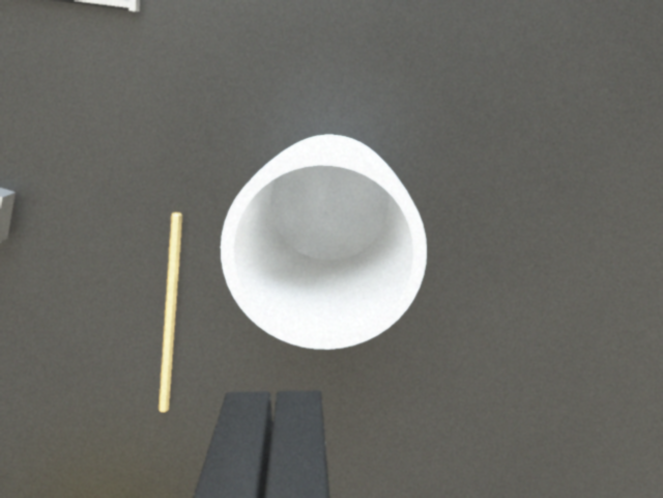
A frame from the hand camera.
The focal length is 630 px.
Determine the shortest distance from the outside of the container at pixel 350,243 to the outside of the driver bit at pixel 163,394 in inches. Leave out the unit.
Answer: 1.0
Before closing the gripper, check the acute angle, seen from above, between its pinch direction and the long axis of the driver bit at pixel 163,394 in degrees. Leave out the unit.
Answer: 81
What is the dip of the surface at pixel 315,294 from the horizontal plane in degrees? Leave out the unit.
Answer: 87
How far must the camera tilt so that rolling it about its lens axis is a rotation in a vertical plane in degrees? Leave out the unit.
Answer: 74
